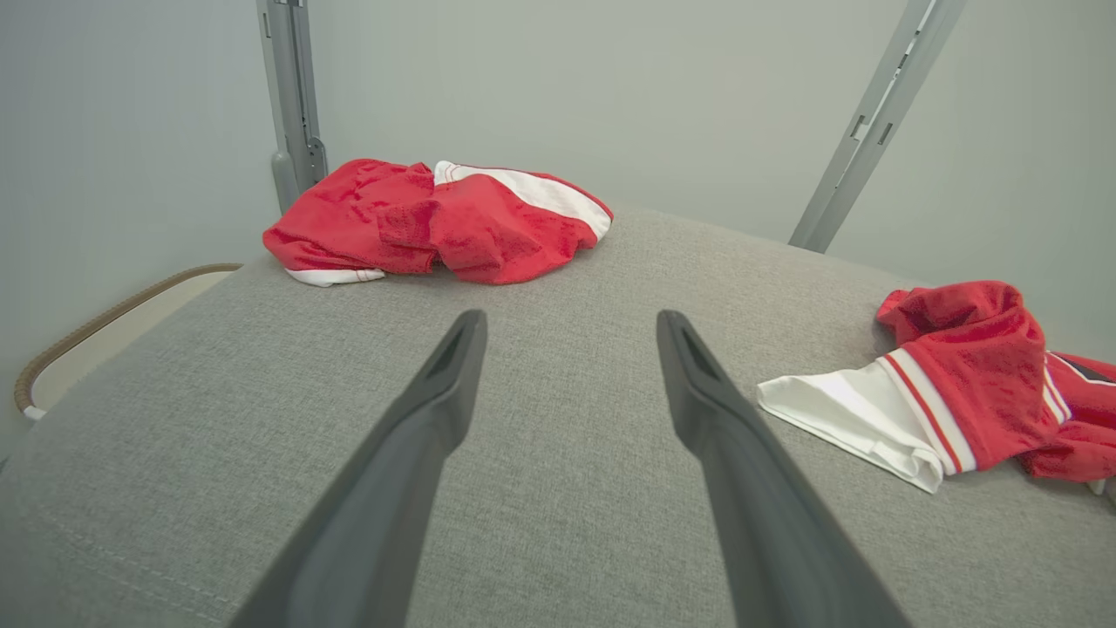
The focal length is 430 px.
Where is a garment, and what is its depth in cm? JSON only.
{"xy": [389, 219], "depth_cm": 27.9}
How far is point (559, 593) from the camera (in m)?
0.176
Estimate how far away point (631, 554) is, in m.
0.189
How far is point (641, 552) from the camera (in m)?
0.190
